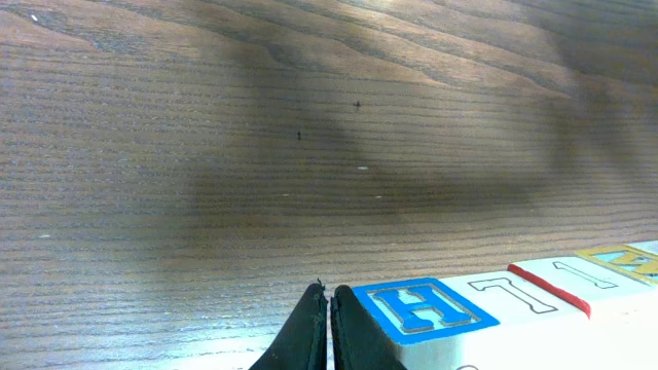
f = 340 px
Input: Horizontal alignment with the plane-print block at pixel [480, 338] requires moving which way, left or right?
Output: right
